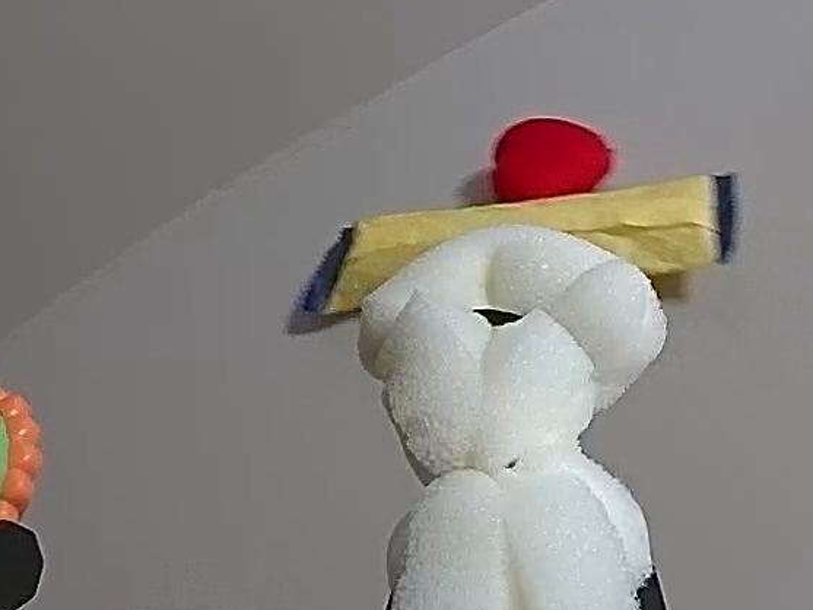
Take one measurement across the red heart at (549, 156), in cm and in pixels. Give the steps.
Physical span ≈ 4.3 cm
Edge pixels: (492, 163), (610, 150)
Span in the image = √((610 - 492)² + (163 - 150)²) = 119 px
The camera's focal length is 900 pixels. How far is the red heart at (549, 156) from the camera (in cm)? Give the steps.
Distance = focal length · physical span / span in the image = 900 · 4.3 / 119 = 32.5 cm
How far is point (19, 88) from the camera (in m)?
0.32
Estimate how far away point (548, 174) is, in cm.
31.5
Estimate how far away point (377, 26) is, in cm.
41.7
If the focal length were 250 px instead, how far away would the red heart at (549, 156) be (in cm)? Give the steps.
Distance = focal length · physical span / span in the image = 250 · 4.3 / 119 = 9.0 cm
